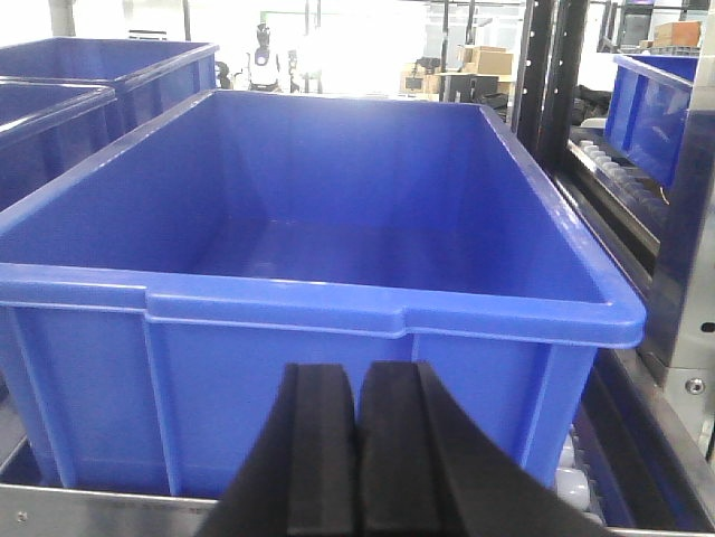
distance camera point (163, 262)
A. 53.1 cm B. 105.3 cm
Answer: A
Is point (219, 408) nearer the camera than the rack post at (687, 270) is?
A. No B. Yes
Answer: B
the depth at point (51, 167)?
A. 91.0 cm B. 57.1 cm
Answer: B
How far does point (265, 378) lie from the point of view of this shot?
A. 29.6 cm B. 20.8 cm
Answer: A
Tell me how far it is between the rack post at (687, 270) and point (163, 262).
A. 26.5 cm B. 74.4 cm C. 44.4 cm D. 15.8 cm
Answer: C
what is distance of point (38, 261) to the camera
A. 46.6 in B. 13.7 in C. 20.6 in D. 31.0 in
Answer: B
